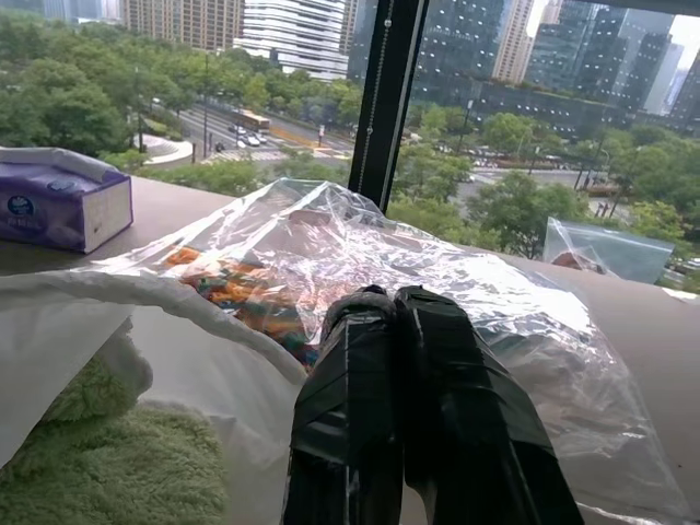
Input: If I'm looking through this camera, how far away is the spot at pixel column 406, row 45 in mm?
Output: 764
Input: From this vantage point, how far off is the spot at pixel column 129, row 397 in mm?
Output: 200
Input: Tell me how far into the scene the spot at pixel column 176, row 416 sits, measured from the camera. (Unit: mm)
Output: 226
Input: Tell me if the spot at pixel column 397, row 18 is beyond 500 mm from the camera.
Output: yes
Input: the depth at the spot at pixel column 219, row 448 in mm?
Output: 223
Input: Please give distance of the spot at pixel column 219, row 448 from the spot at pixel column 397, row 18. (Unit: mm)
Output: 756
